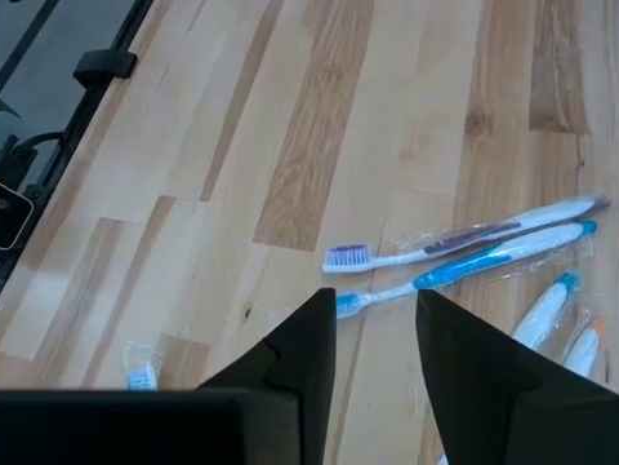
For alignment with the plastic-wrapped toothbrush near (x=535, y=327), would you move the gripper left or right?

Right.

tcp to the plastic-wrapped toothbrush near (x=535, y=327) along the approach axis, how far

About 10.9 cm.

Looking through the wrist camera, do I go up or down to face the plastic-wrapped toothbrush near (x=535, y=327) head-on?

Down.

